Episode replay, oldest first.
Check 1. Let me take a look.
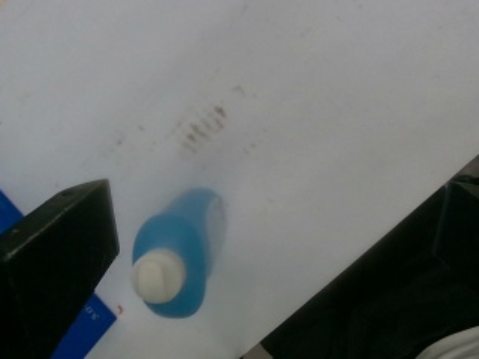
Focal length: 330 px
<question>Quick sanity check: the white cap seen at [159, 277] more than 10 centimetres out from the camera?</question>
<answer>yes</answer>
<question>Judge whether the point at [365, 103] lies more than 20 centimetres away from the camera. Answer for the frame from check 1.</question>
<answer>yes</answer>
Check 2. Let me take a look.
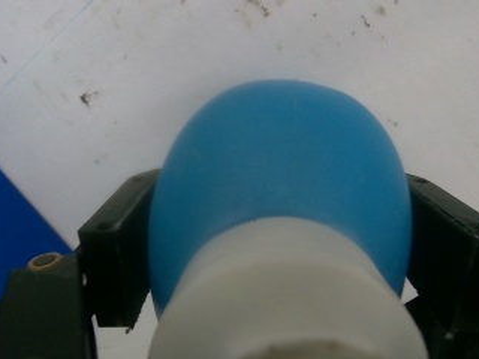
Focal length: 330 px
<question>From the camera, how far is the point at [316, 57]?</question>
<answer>20.3 centimetres</answer>
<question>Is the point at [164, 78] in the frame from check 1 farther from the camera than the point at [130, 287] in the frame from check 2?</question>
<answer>yes</answer>
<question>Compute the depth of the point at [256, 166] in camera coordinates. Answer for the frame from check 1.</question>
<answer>38.2 centimetres</answer>
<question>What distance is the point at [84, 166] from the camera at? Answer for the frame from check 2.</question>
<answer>22.9 centimetres</answer>
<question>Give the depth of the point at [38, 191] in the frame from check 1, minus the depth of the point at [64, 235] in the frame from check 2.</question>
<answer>15.0 centimetres</answer>
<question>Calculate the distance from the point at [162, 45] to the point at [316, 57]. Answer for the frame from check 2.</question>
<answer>9.8 centimetres</answer>
